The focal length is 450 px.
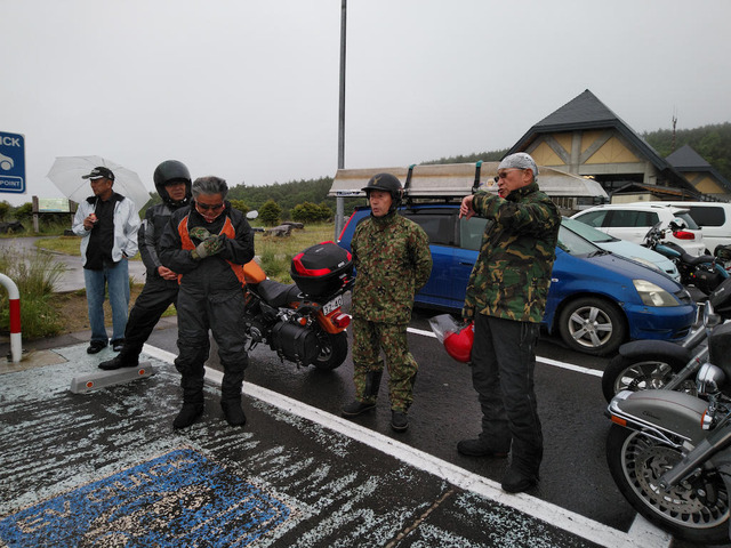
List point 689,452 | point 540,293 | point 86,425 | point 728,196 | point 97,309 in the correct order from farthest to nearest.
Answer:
point 728,196, point 97,309, point 86,425, point 540,293, point 689,452

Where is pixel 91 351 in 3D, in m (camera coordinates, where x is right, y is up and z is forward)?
(-2.95, -0.83, 4.85)

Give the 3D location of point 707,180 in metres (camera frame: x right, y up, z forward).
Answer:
(28.88, 7.86, 38.00)

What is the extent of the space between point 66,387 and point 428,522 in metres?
3.37

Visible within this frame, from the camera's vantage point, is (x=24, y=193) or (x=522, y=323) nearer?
(x=522, y=323)

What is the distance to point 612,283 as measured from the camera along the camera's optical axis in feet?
16.1

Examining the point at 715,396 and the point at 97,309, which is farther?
the point at 97,309

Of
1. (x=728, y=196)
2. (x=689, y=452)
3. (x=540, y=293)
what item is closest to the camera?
(x=689, y=452)

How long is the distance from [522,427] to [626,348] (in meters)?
1.27

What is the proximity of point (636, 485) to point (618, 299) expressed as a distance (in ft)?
9.64

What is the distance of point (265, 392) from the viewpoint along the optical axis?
3.94m

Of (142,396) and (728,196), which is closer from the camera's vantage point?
(142,396)

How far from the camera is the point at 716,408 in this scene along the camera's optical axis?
6.86 feet

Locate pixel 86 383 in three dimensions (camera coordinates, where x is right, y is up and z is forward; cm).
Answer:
(-237, -92, 381)

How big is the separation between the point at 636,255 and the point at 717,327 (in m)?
5.00

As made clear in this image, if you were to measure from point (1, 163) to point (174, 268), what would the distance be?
3.24 meters

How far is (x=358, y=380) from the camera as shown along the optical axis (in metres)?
3.49

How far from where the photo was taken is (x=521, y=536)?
2199 mm

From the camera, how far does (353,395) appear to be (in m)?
3.89

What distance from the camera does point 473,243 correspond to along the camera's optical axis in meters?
5.92

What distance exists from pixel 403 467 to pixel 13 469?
7.66 feet

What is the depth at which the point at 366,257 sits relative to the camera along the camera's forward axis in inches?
129

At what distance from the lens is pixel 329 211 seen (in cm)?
3959
